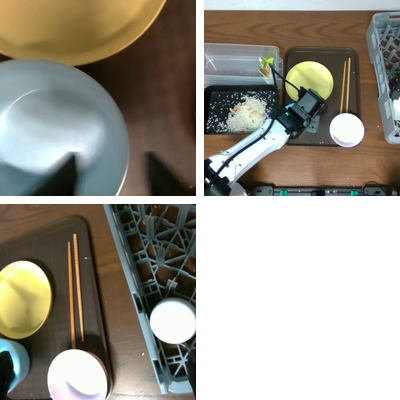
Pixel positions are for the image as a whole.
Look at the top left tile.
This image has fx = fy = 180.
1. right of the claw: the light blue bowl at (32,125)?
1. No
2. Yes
1
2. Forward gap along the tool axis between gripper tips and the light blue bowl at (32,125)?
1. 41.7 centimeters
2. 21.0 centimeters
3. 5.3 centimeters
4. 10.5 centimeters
3
